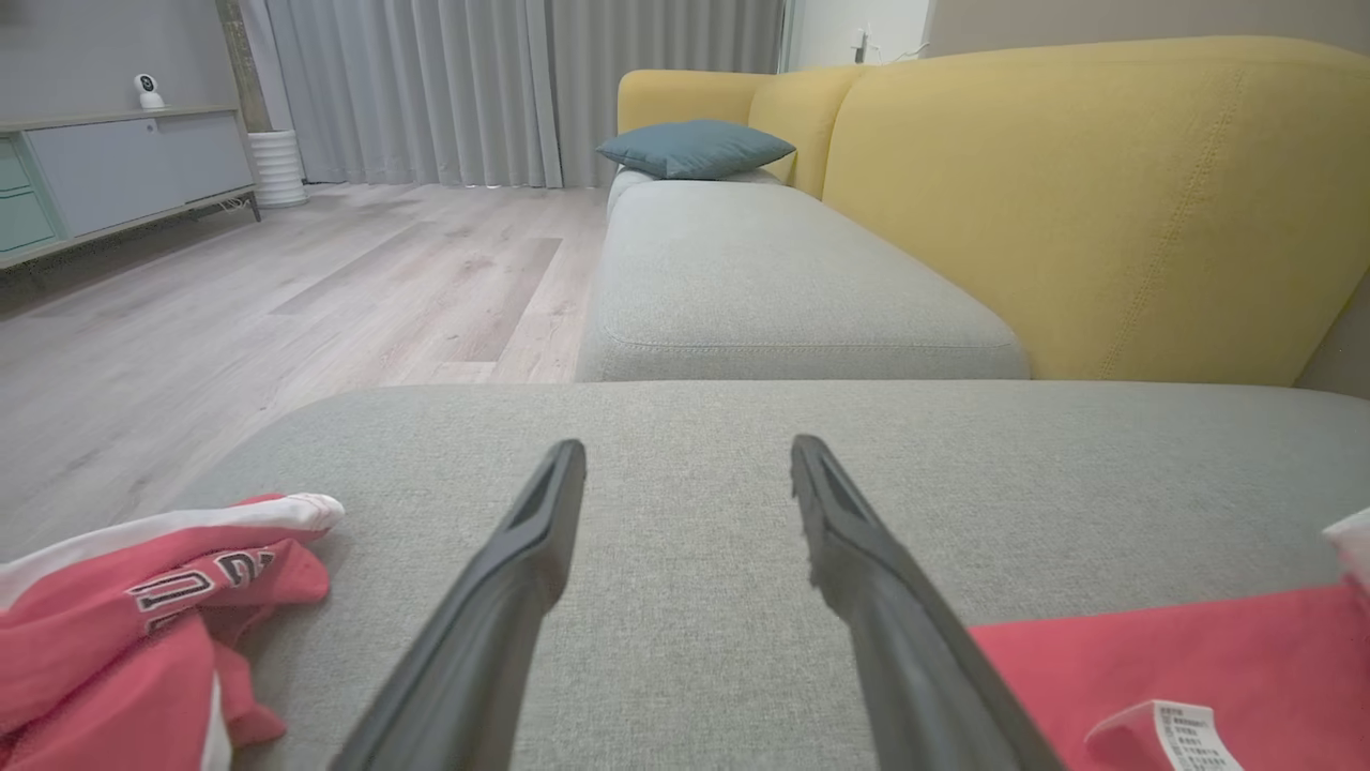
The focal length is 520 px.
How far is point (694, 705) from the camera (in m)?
0.198
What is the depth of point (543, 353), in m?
1.301
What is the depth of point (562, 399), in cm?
41.0
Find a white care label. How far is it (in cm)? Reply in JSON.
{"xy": [1186, 731], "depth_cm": 15.8}
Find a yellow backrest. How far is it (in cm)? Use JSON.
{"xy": [1120, 180], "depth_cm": 56.2}
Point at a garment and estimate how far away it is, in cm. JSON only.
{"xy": [131, 603], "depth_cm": 15.3}
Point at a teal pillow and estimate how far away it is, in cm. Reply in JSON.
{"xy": [697, 148], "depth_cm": 156.0}
